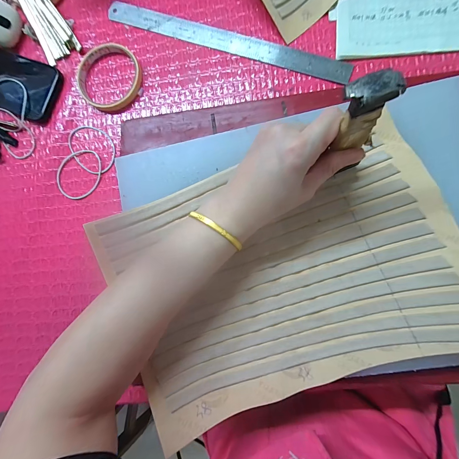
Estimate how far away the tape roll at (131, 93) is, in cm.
31.0
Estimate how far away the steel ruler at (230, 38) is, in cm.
29.6
